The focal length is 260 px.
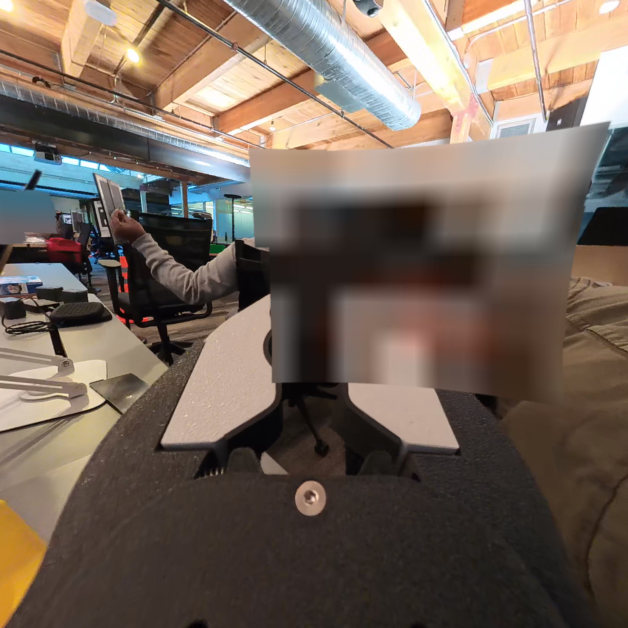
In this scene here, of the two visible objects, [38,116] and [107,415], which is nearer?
[107,415]

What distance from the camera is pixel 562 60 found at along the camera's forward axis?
303.6 centimetres

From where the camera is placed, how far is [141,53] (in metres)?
3.794

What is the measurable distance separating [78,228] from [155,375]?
169.85 inches

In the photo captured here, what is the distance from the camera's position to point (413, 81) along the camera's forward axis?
11.694ft

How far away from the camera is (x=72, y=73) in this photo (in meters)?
3.795

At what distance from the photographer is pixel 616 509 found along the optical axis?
180mm

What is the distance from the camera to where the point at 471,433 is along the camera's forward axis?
0.065m

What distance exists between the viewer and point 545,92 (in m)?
3.988

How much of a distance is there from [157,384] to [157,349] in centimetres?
213.3

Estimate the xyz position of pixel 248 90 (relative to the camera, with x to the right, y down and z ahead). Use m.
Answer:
(-1.141, -3.864, 4.561)

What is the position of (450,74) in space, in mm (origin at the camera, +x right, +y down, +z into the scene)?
(1579, -2770, 3046)

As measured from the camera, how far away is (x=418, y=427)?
0.067 meters

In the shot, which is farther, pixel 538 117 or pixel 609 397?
pixel 538 117

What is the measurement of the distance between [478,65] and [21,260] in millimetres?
6005

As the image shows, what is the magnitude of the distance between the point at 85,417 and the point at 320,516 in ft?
1.861

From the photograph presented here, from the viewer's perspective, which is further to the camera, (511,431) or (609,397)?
(511,431)

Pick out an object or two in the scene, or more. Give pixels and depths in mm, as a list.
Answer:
- desk (85, 340): 746 mm
